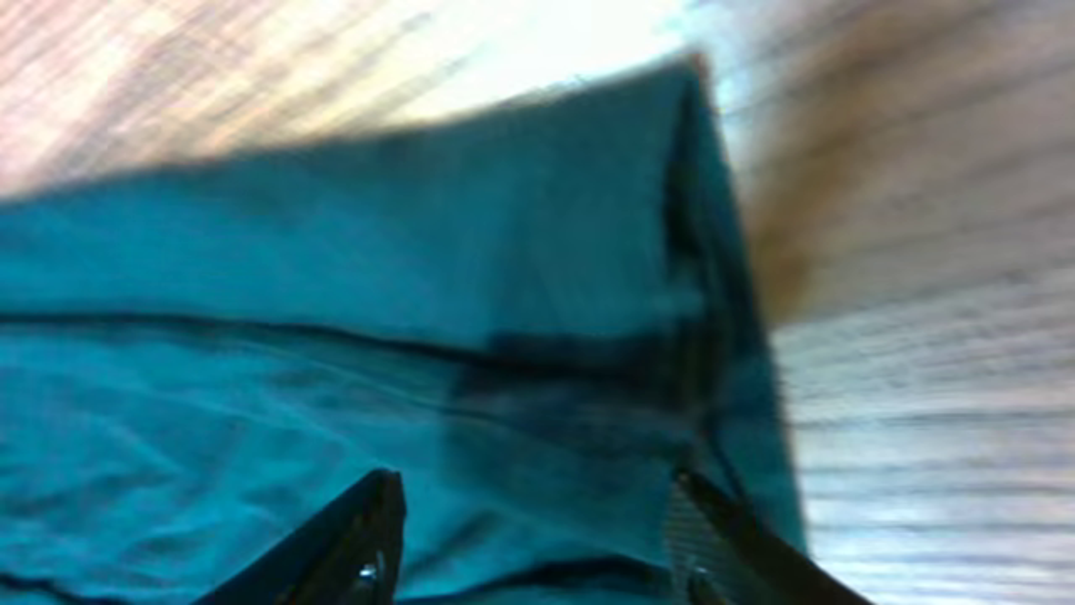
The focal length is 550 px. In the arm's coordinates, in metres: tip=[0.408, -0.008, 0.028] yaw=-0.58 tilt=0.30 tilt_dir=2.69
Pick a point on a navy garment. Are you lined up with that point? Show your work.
Navy garment: at (439, 303)
Going straight down, the gripper lands at: (579, 385)
Gap right in the picture ~ -0.035 m
Gap up in the picture ~ 0.014 m
Picture right, in the arm's axes = (cos(yaw), sin(yaw)) = (cos(-0.58), sin(-0.58)) = (0.836, -0.548)
Picture up, in the arm's axes = (-sin(yaw), cos(yaw)) = (0.548, 0.836)
Move = gap right * picture right + gap up * picture up = -0.035 * (0.836, -0.548) + 0.014 * (0.548, 0.836) = (-0.022, 0.031) m
New position = tip + move = (0.408, -0.008) + (-0.022, 0.031) = (0.386, 0.023) m
Distance to move = sqrt((-0.022)**2 + 0.031**2) = 0.038 m
Lined up (within 0.02 m)? 0.038 >= 0.02, so no
